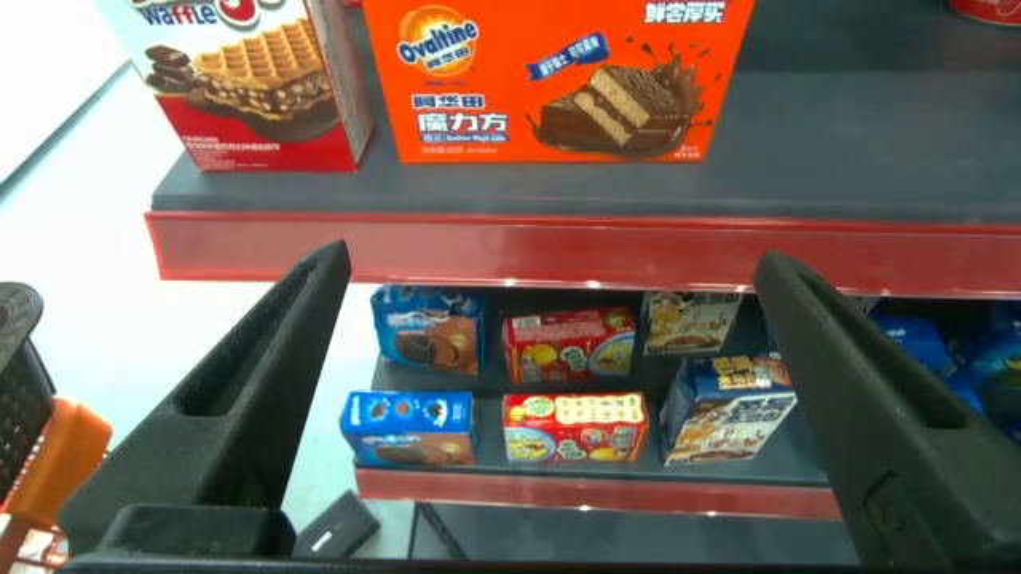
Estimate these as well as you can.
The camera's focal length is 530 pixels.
Q1. The orange chocolate box located at (530,80) is fixed in place. Closer to the camera or farther from it: which way does the red biscuit box located at (565,345) have to go to reach it?
A1. closer

Q2. On screen, must the red biscuit box located at (565,345) move down or up to reach the orange chocolate box located at (530,80)?
A2. up

